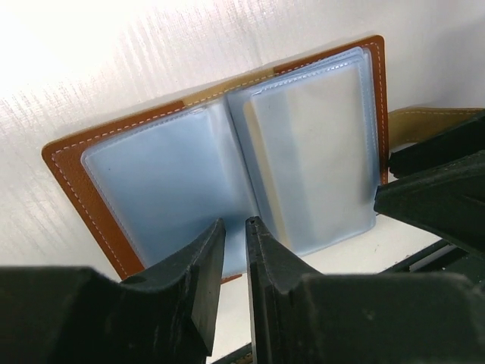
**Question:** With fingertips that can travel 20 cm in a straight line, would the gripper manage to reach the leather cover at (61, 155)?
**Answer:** yes

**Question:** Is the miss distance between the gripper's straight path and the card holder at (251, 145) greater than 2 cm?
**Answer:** yes

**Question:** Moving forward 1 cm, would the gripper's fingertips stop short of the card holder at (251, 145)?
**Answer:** yes

